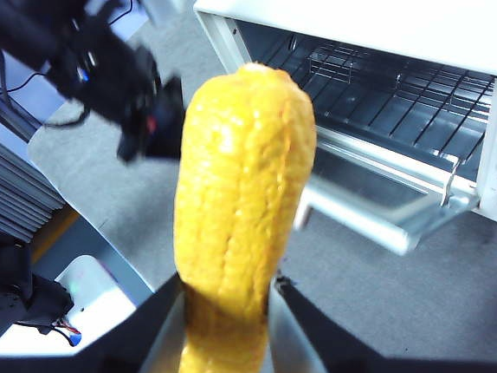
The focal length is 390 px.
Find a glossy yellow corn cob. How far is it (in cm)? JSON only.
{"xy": [249, 134], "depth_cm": 9.7}
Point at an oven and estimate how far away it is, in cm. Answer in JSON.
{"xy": [397, 77], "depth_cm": 46.9}
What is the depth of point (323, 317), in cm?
9.5
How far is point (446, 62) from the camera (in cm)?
25.5
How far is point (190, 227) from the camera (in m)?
0.11
